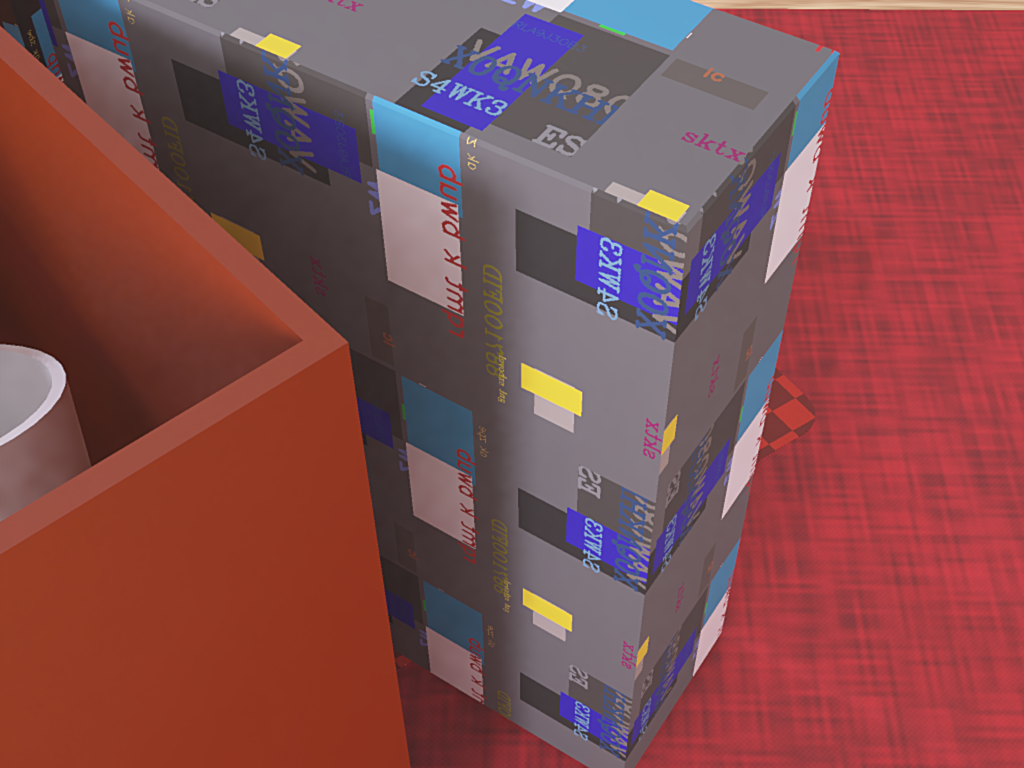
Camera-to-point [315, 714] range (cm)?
about 28.2cm
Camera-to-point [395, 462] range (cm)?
about 34.8cm
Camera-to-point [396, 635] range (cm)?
about 42.0cm
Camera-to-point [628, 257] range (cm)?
about 24.6cm
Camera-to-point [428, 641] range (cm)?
about 40.9cm
